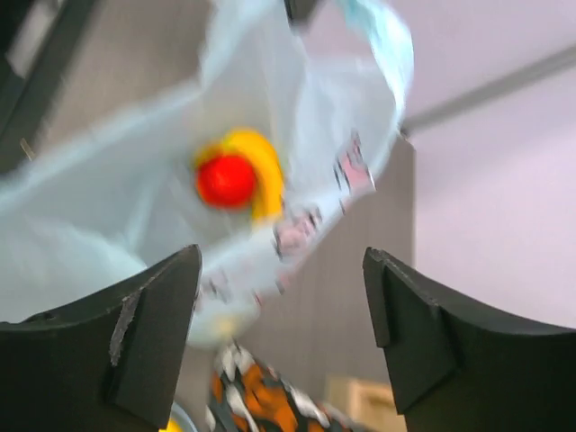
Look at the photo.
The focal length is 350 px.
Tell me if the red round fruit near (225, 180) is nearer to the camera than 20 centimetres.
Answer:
No.
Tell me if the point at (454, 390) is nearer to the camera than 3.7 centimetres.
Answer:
No.
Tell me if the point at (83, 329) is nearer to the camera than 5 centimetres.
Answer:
No.
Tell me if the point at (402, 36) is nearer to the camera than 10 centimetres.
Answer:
No.
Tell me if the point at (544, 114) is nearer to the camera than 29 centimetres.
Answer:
No.
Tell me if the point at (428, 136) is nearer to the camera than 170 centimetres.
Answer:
Yes.
